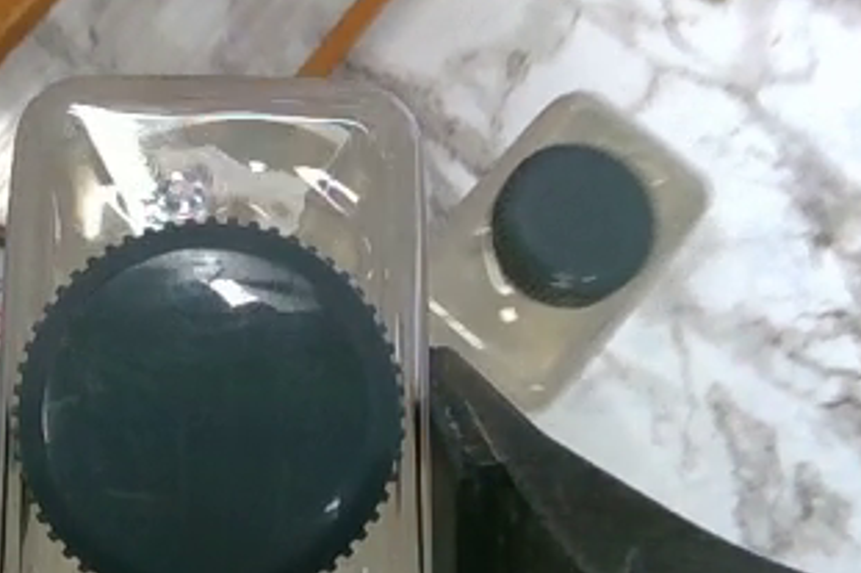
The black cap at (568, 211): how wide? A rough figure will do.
about 4cm

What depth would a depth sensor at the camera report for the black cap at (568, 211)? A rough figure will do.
about 24cm

